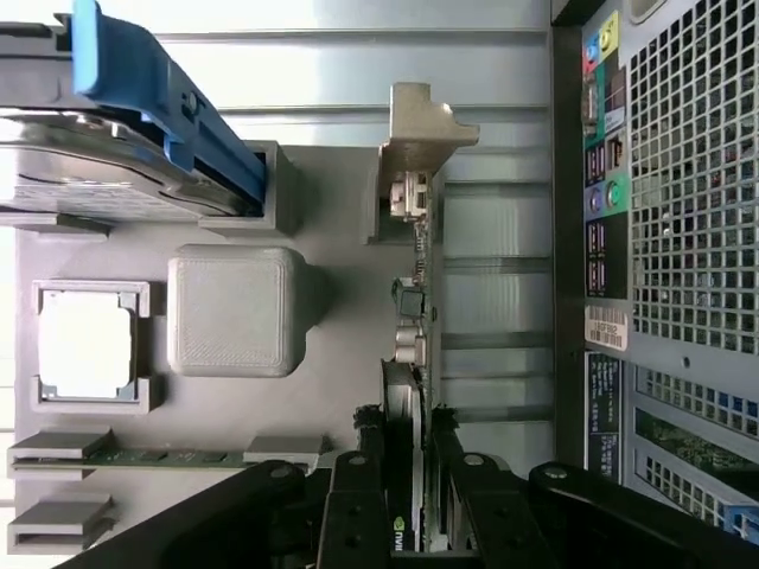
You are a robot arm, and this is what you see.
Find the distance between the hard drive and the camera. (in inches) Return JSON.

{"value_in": 4.4}

